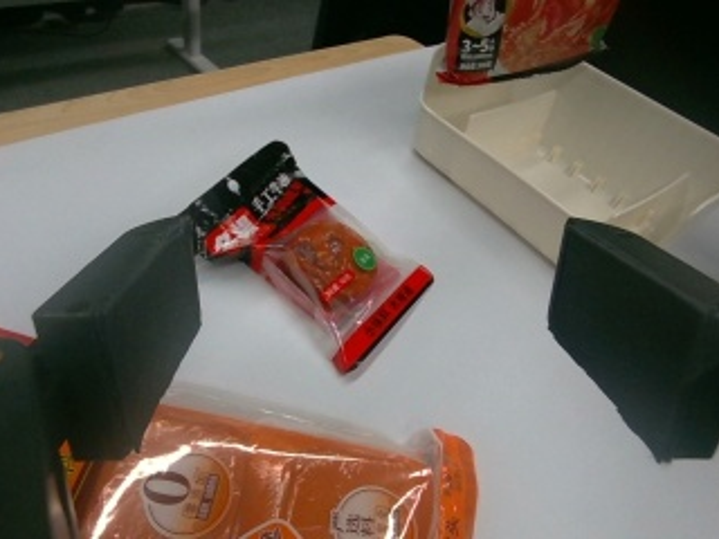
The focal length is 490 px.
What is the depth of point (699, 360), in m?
0.071
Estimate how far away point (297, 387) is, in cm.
26.7
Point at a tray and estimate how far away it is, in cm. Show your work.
Pixel: (708, 169)
Endpoints: (426, 83), (681, 225)
Span in the image = √((681 - 426)² + (225 - 83)²) = 292 px
Real span ≈ 24.0 cm
Distance from the camera = focal length · real span / span in the image = 490 · 24.0 / 292 = 40.3 cm
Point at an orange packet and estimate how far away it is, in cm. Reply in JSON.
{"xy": [299, 481], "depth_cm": 21.7}
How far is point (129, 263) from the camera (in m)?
0.079
